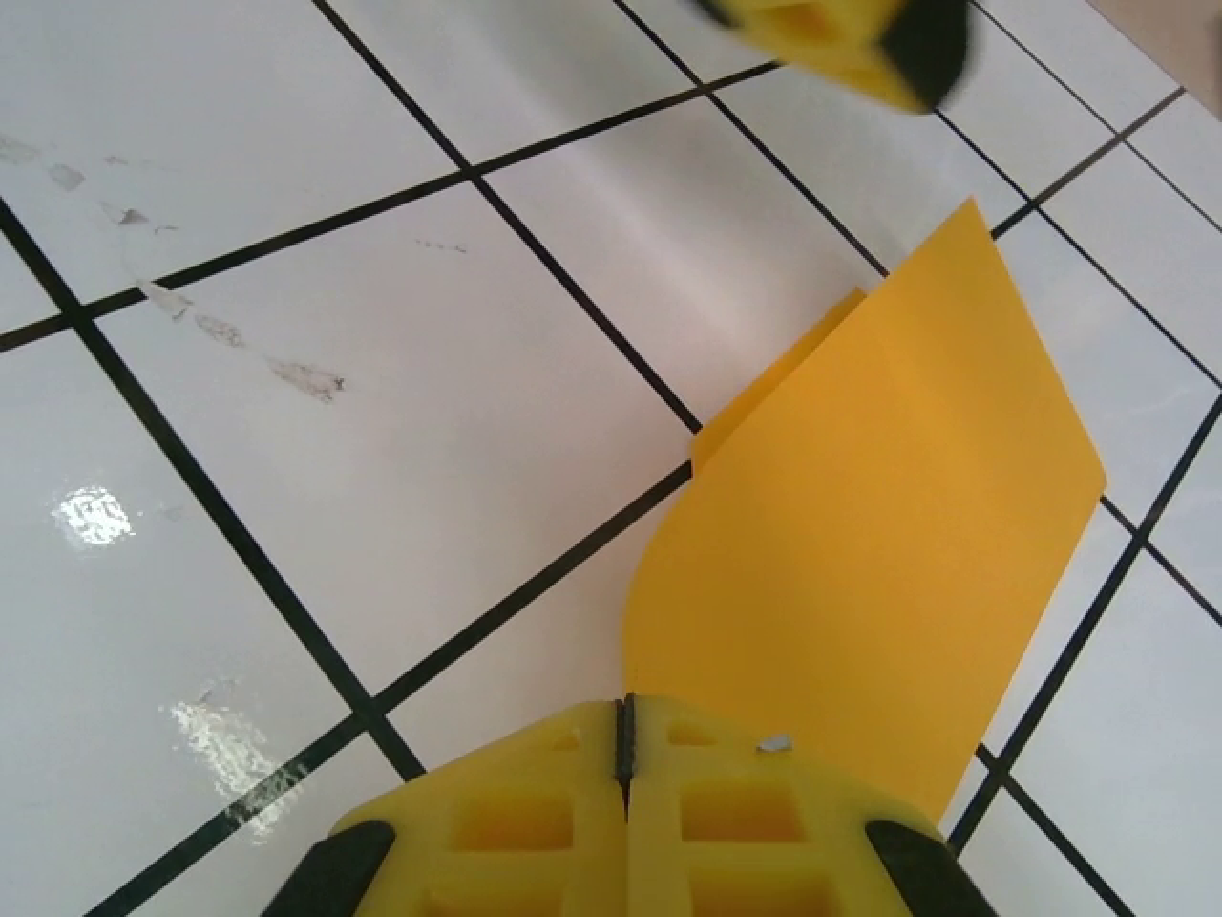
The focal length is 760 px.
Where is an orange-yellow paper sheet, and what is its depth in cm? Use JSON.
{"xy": [860, 558], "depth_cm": 17.0}
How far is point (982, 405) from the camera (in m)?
0.202
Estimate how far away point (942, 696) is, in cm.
17.2
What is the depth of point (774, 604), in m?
0.156
